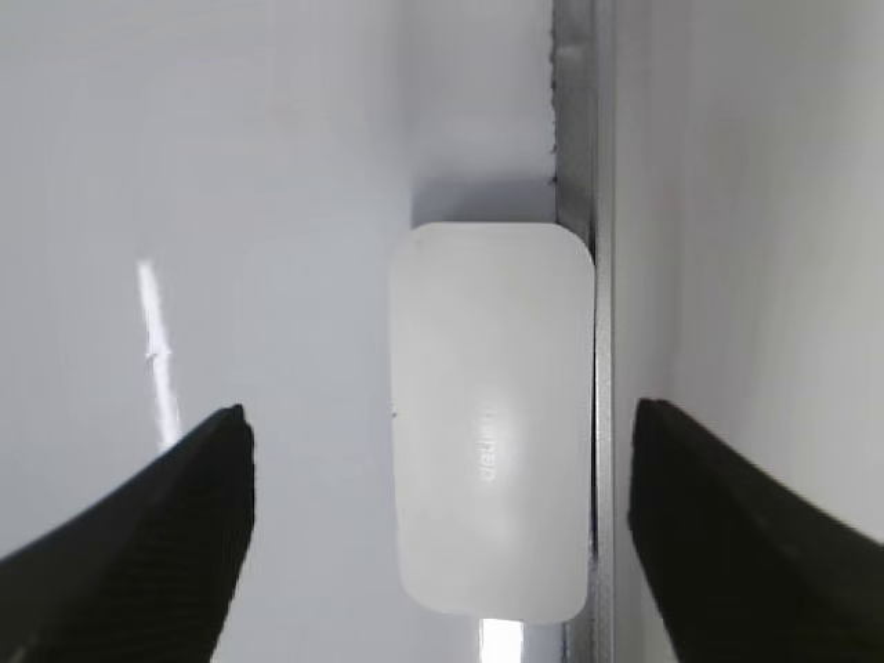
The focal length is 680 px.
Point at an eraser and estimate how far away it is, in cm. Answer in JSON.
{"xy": [491, 413], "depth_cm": 21.5}
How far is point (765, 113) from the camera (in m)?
0.203
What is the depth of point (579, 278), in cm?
20.2
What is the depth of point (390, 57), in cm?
21.5
